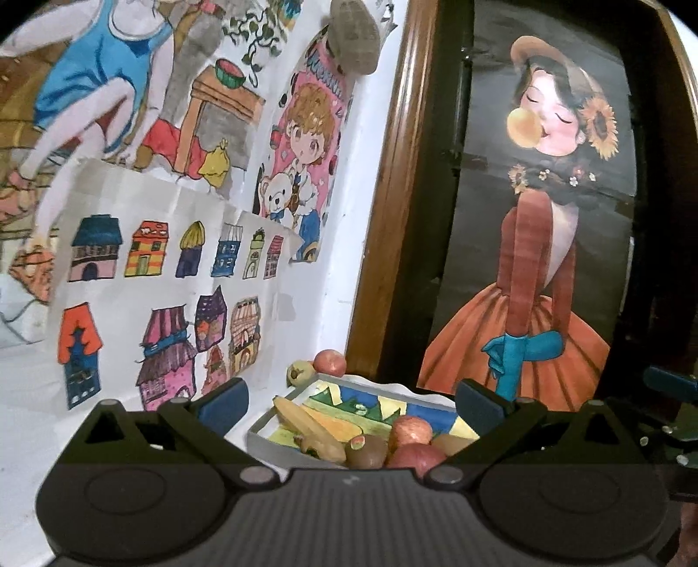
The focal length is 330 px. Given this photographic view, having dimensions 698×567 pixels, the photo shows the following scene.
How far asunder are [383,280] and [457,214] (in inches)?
13.00

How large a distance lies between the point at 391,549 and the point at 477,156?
945 millimetres

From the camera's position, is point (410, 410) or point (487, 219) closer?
point (410, 410)

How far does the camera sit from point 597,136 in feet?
2.275

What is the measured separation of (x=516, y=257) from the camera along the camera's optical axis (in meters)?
0.804

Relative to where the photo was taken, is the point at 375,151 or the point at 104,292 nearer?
the point at 104,292

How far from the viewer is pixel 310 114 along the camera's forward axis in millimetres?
438

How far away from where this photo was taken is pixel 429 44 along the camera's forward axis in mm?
585

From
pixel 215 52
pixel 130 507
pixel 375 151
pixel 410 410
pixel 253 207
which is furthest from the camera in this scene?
pixel 375 151

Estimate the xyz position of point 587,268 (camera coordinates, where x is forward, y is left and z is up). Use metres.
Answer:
(0.755, -0.689, 0.098)

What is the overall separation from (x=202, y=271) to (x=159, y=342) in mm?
82

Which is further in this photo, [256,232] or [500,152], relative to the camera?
[500,152]

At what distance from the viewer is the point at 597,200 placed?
0.724 metres

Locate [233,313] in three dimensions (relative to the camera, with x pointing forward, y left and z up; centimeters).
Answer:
(37.4, 14.3, -1.3)

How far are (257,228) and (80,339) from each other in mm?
253

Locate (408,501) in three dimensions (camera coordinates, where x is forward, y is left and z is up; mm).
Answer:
(49, -10, -36)

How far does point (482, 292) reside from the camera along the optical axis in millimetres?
835

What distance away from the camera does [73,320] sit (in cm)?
16.6

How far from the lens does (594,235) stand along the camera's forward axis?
29.10 inches

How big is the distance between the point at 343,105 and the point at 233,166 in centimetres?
33.7

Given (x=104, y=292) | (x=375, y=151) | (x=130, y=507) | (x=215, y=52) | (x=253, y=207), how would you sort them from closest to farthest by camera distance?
(x=130, y=507) < (x=104, y=292) < (x=215, y=52) < (x=253, y=207) < (x=375, y=151)

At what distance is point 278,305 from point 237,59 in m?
0.357

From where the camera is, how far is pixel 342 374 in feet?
2.104
